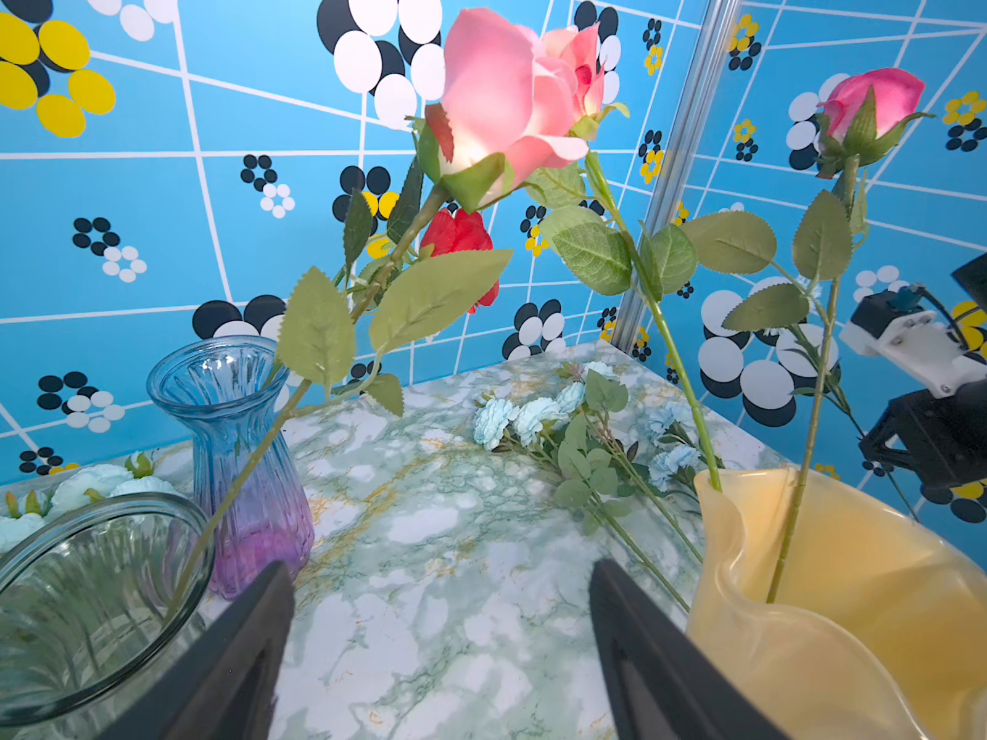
Would at least one of these be false in the camera view: 'the pink rosebud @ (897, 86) is right of the gripper', 'the gripper is left of the pink rosebud'?
No
In this frame rotated by 180 degrees, is the red rose @ (457, 232) to the left or right of the pink rosebud?
Right
Suppose the gripper picks items starting from the bottom of the frame and working up. Which of the red rose @ (457, 232) or the pink rosebud does it pick second?
The pink rosebud
